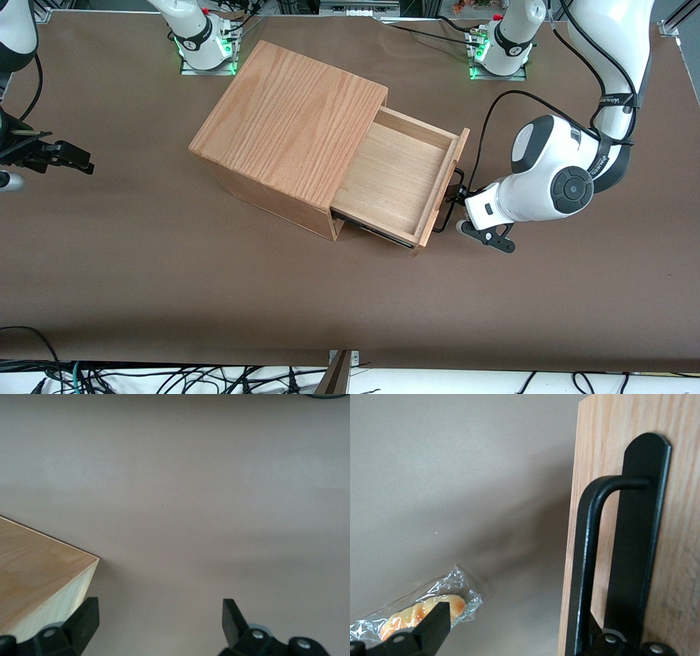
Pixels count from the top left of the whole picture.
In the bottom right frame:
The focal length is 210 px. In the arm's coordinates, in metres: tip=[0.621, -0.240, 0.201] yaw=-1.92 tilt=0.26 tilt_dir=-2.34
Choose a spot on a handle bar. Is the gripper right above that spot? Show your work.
Handle bar: pixel (586, 558)
Going straight down, the gripper lands at: (489, 529)
Gap right in the image ≈ 0.026 m
Gap up in the image ≈ 0.055 m (measured parallel to the ground, though from here the point appears below the landing spot)
Image right, in the arm's axes = (cos(yaw), sin(yaw)) = (cos(-1.92), sin(-1.92)) = (-0.342, -0.940)
Image up, in the arm's axes = (-sin(yaw), cos(yaw)) = (0.940, -0.342)
Move = gap right · image right + gap up · image up = 0.026 · (-0.342, -0.940) + 0.055 · (0.940, -0.342) = (0.043, -0.043) m
Goal = tip + move = (0.621, -0.240) + (0.043, -0.043) = (0.664, -0.283) m
Length of the move = √(0.043² + (-0.043)²) = 0.061 m
Lined up (within 0.02 m)? 0.061 ≥ 0.02, so no
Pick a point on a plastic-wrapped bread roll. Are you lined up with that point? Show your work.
Plastic-wrapped bread roll: pixel (422, 609)
Going straight down, the gripper lands at: (489, 529)
Gap right in the image ≈ -0.112 m
Gap up in the image ≈ -0.112 m
Image right, in the arm's axes = (cos(yaw), sin(yaw)) = (cos(-1.92), sin(-1.92)) = (-0.342, -0.940)
Image up, in the arm's axes = (-sin(yaw), cos(yaw)) = (0.940, -0.342)
Move = gap right · image right + gap up · image up = -0.112 · (-0.342, -0.940) + (-0.112) · (0.940, -0.342) = (-0.067, 0.144) m
Goal = tip + move = (0.621, -0.240) + (-0.067, 0.144) = (0.554, -0.096) m
Length of the move = √((-0.067)² + 0.144²) = 0.159 m
Lined up (within 0.02 m)? 0.159 ≥ 0.02, so no
